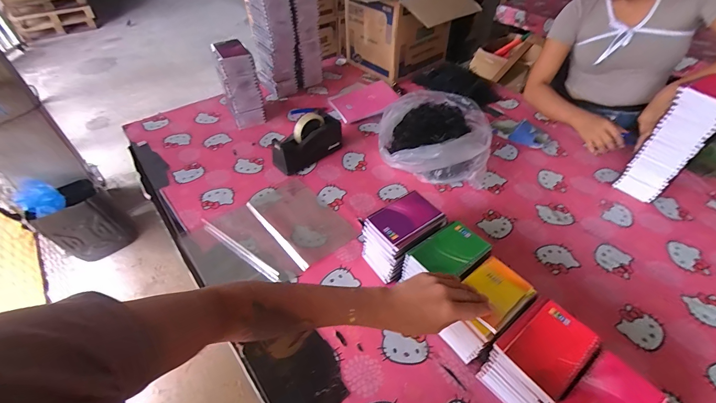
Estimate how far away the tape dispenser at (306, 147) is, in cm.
94.0
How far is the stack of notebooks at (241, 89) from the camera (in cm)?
104.7
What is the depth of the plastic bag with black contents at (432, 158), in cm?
97.8
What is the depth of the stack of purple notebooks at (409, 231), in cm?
68.6
